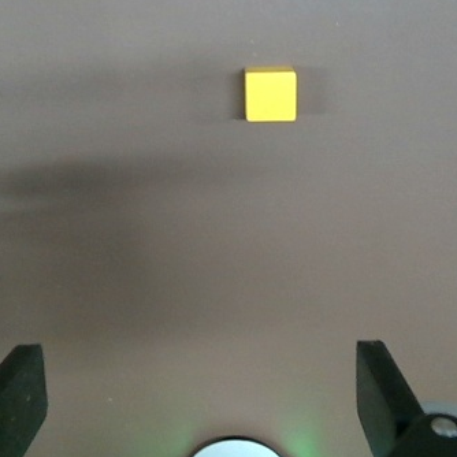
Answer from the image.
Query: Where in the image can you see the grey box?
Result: Not visible
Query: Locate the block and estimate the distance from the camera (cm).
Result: (268, 96), 55 cm
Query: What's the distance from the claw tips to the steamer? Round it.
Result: No steamer in view
